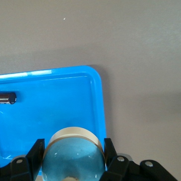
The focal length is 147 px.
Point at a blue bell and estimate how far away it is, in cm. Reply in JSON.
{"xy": [73, 162], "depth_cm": 11.6}
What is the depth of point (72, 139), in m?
0.130
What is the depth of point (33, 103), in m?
0.362
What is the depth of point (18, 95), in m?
0.364
